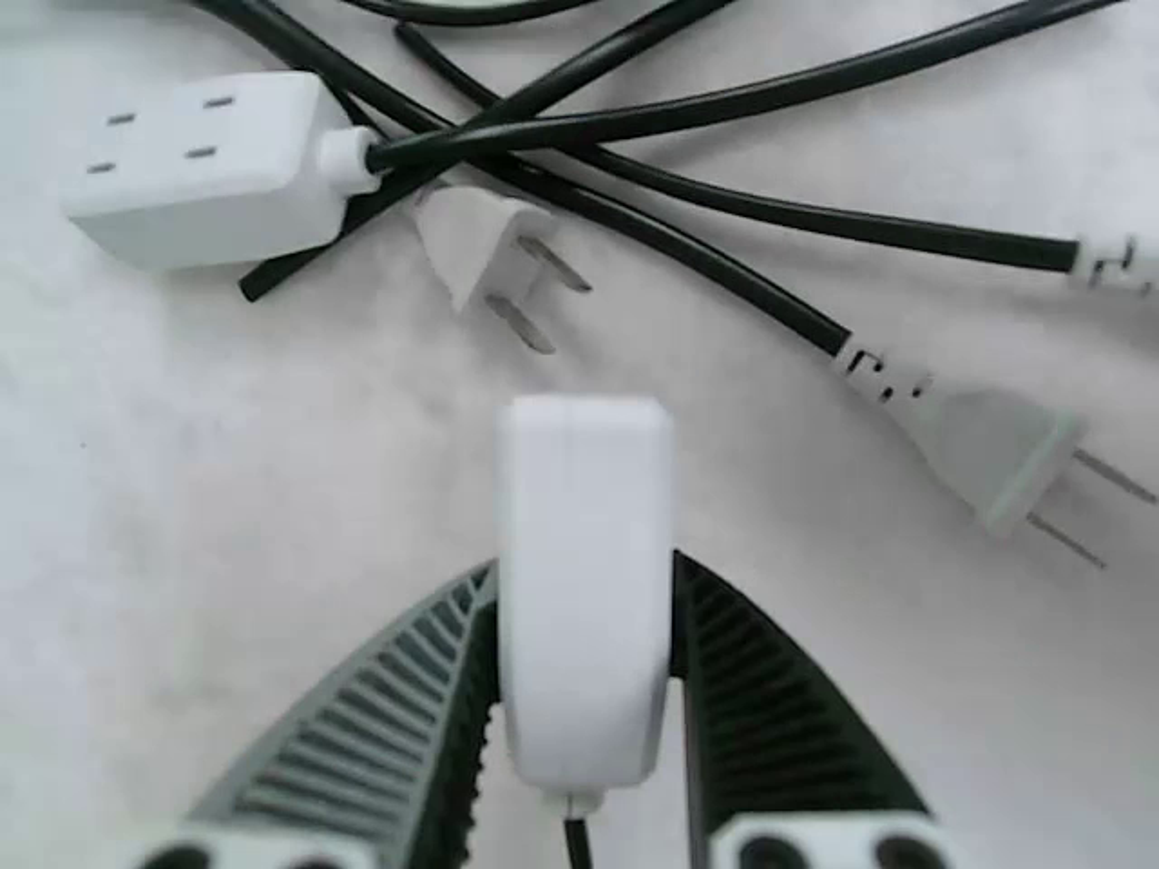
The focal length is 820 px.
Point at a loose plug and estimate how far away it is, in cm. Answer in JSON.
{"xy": [475, 245], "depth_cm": 15.6}
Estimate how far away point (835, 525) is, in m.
0.148
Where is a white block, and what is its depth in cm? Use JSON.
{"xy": [584, 478], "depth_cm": 10.2}
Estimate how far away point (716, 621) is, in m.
0.108
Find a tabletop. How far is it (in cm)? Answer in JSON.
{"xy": [220, 545], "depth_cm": 18.1}
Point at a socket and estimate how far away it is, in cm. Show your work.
Location: (201, 163)
Endpoints: (210, 80), (226, 264)
Size in pixels = sqrt((226 - 210)**2 + (264 - 80)**2) = 185 px
Actual size ~ 3.5 cm
Distance = focal length * actual size / size in pixels = 820 * 3.5 / 185 = 15.5 cm
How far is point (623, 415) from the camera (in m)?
0.102
